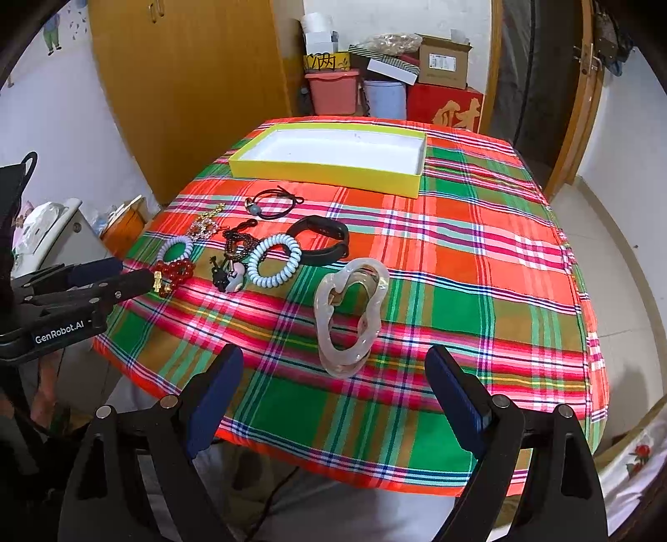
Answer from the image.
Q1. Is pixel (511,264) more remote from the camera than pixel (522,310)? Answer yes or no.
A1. yes

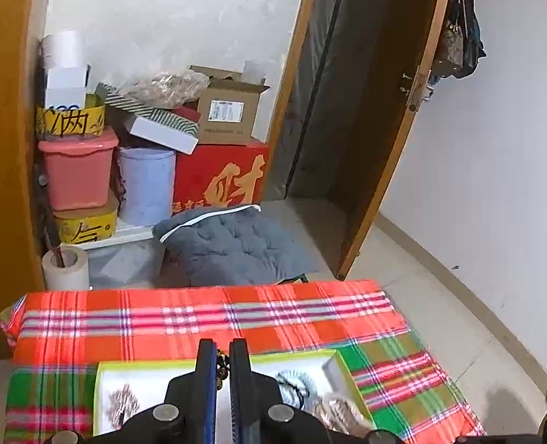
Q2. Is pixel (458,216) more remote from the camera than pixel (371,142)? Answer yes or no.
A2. no

